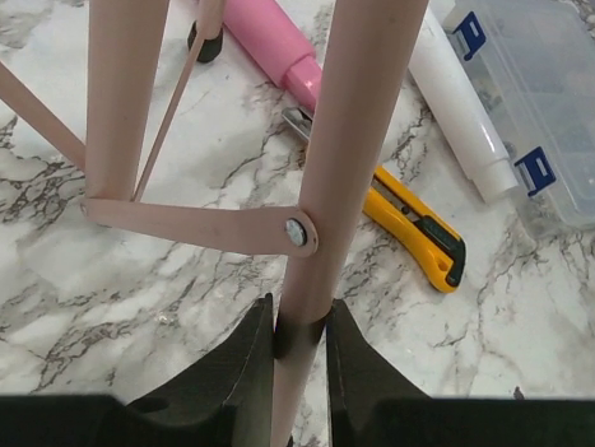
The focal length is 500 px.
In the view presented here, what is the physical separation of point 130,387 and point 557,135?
310 millimetres

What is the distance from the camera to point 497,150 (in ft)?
1.084

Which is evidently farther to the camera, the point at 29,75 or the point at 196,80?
the point at 196,80

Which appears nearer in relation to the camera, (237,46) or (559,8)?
(237,46)

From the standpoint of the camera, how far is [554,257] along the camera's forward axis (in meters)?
0.350

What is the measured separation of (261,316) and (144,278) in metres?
0.127

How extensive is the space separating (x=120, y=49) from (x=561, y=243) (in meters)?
0.335

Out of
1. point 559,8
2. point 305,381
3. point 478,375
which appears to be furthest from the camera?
point 559,8

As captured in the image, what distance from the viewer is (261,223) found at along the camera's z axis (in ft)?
0.365

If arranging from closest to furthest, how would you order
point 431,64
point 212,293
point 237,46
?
point 212,293 < point 237,46 < point 431,64

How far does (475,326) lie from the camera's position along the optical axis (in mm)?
297

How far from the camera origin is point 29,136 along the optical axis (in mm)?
249

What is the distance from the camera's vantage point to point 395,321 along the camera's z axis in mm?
277

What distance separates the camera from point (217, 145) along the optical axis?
0.286 metres

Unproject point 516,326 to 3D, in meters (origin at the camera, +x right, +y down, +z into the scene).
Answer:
(0.140, 0.066, 0.308)

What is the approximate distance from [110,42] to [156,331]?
134 millimetres

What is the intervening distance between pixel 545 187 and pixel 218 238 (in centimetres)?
27.6

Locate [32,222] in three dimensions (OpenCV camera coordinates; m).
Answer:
(-0.119, 0.000, 0.231)

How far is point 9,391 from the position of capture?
0.651 feet

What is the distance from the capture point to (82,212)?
241mm

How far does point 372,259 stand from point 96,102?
7.05 inches

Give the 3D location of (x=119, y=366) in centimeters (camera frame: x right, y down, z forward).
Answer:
(-7.7, 6.2, 21.7)

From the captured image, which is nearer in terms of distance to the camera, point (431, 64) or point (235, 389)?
point (235, 389)
